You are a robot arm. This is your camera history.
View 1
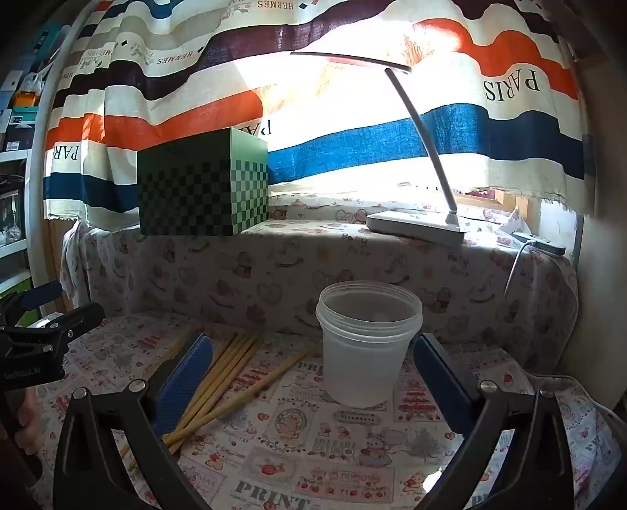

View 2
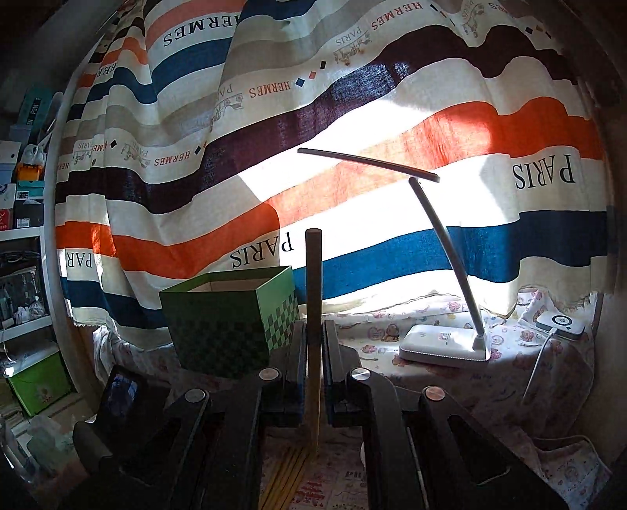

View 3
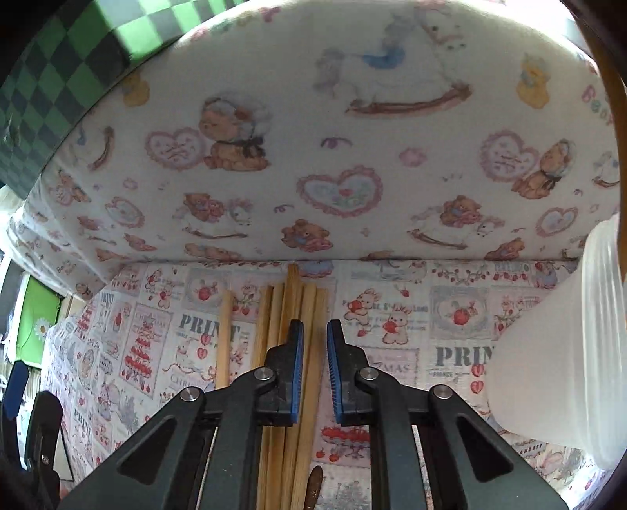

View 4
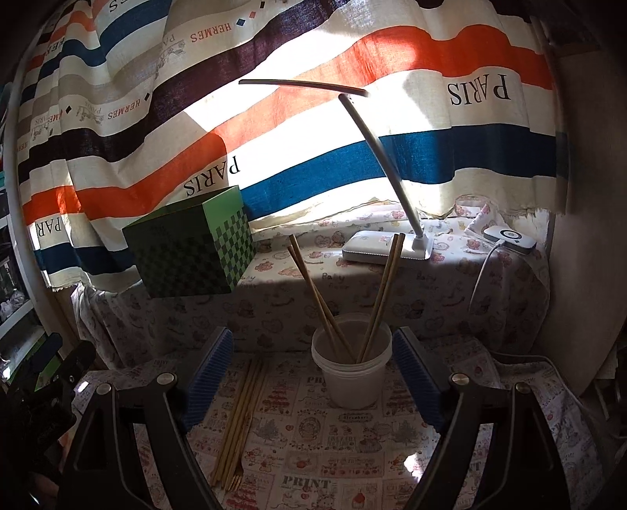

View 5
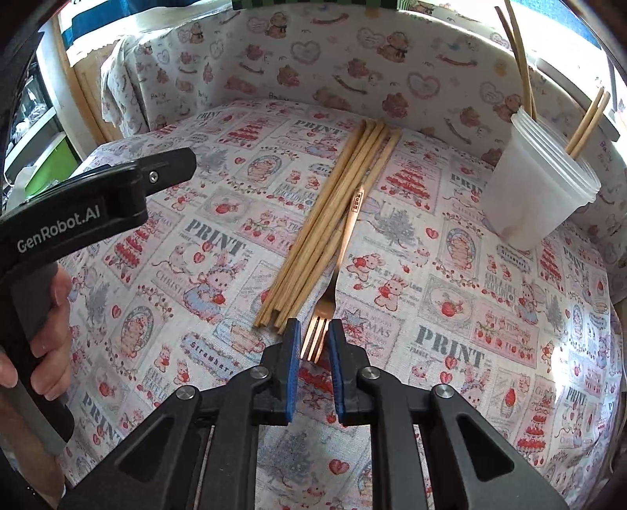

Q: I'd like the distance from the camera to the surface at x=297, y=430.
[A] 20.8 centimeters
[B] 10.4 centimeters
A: [B]
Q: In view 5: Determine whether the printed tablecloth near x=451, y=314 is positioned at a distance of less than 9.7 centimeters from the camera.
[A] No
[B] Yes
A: [A]
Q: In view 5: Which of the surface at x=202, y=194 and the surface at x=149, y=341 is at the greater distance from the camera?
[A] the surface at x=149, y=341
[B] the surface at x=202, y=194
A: [B]
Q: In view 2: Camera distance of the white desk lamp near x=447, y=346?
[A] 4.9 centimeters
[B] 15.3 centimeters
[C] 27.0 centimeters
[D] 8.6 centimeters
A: [C]
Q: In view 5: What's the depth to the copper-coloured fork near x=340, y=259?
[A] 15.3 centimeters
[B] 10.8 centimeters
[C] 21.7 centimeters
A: [A]
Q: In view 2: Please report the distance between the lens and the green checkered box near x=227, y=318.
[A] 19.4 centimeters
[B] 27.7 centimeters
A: [B]
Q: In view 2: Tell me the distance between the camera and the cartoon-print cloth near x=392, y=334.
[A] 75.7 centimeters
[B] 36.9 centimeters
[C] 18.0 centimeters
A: [B]
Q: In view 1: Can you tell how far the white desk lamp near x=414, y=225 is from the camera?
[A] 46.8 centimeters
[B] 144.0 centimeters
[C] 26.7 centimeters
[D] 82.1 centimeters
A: [C]
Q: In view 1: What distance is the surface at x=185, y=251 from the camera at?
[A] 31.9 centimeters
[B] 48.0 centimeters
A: [A]
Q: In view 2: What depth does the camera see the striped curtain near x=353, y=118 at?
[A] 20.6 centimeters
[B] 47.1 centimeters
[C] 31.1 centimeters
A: [C]
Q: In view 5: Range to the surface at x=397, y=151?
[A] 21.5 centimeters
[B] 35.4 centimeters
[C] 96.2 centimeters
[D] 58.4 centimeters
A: [A]
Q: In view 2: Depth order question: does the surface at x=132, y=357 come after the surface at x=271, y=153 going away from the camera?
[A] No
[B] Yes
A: [B]
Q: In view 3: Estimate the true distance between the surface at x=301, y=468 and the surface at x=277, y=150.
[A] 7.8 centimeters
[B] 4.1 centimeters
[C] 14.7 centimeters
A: [C]
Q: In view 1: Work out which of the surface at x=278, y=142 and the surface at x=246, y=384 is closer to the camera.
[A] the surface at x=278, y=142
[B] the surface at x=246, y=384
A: [B]
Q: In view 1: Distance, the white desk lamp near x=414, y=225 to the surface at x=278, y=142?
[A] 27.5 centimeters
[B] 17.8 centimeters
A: [A]
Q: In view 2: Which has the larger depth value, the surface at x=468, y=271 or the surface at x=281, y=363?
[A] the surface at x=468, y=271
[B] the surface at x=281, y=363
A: [A]
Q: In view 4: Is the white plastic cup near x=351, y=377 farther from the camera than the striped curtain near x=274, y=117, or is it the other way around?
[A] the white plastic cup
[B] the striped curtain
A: [B]
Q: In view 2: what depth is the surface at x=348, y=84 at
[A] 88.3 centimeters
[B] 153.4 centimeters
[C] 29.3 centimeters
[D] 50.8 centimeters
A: [C]
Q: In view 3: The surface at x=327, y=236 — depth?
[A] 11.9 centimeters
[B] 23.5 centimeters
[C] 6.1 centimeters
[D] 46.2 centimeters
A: [A]
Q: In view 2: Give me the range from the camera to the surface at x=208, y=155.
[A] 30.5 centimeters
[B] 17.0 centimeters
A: [A]
